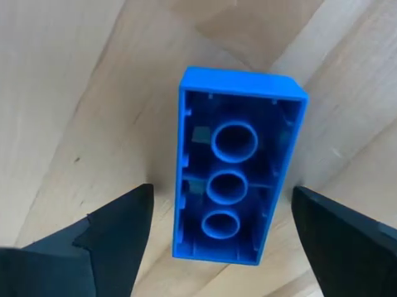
To aim the TCP right at the upturned blue block located at <238, 178>, is that up or down in the image?
up
The upturned blue block located at <238, 178>, left or right of the fingertips, and how much, in inches? Digits only. Use signs: + is left.
-0.1
